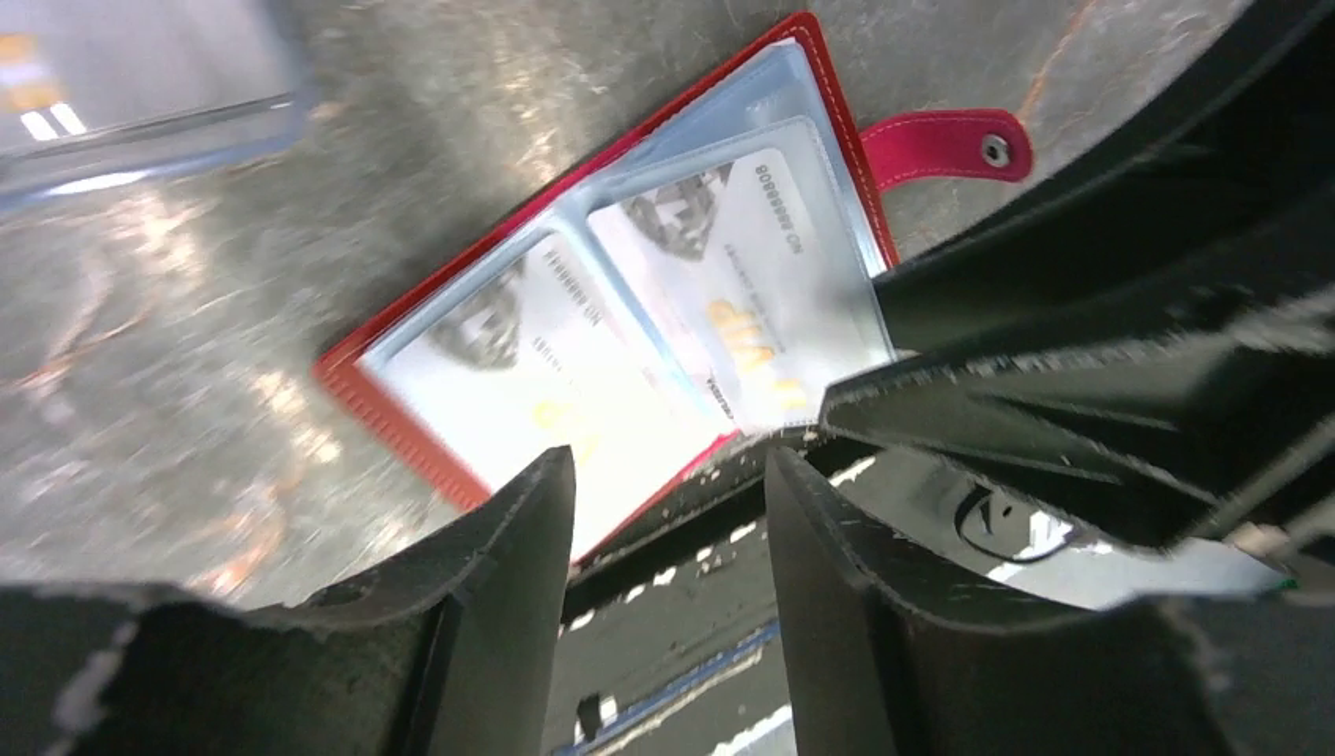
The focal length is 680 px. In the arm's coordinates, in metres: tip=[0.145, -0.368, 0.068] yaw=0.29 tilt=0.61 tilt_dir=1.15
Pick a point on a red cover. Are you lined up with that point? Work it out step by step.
Red cover: at (906, 161)
Going straight down, the gripper lands at: (593, 376)
Offset right in the picture ~ 0.103 m
Offset up in the picture ~ 0.054 m
Picture right, in the arm's axes = (cos(yaw), sin(yaw)) = (cos(0.29), sin(0.29)) = (0.958, 0.286)
Picture up, in the arm's axes = (-sin(yaw), cos(yaw)) = (-0.286, 0.958)
Move = offset right * picture right + offset up * picture up = 0.103 * (0.958, 0.286) + 0.054 * (-0.286, 0.958) = (0.083, 0.081) m
Target = tip + move = (0.145, -0.368) + (0.083, 0.081) = (0.228, -0.287) m
Length of the move = sqrt(0.083**2 + 0.081**2) = 0.116 m
Lined up (within 0.02 m)? 0.116 >= 0.02, so no
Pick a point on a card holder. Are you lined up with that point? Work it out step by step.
Card holder: at (641, 329)
Going straight down, the gripper lands at: (593, 376)
Offset right in the picture ~ 0.014 m
Offset up in the picture ~ 0.012 m
Picture right, in the arm's axes = (cos(yaw), sin(yaw)) = (cos(0.29), sin(0.29)) = (0.958, 0.286)
Picture up, in the arm's axes = (-sin(yaw), cos(yaw)) = (-0.286, 0.958)
Move = offset right * picture right + offset up * picture up = 0.014 * (0.958, 0.286) + 0.012 * (-0.286, 0.958) = (0.010, 0.015) m
Target = tip + move = (0.145, -0.368) + (0.010, 0.015) = (0.155, -0.353) m
Length of the move = sqrt(0.010**2 + 0.015**2) = 0.018 m
Lined up (within 0.02 m)? 0.018 < 0.02, so yes
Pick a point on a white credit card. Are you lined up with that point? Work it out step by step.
White credit card: at (521, 378)
Going straight down, the gripper lands at: (593, 376)
Offset right in the picture ~ -0.020 m
Offset up in the picture ~ 0.004 m
Picture right, in the arm's axes = (cos(yaw), sin(yaw)) = (cos(0.29), sin(0.29)) = (0.958, 0.286)
Picture up, in the arm's axes = (-sin(yaw), cos(yaw)) = (-0.286, 0.958)
Move = offset right * picture right + offset up * picture up = -0.020 * (0.958, 0.286) + 0.004 * (-0.286, 0.958) = (-0.020, -0.002) m
Target = tip + move = (0.145, -0.368) + (-0.020, -0.002) = (0.125, -0.370) m
Length of the move = sqrt((-0.020)**2 + (-0.002)**2) = 0.02010 m
Lined up (within 0.02 m)? 0.02010 >= 0.02, so no
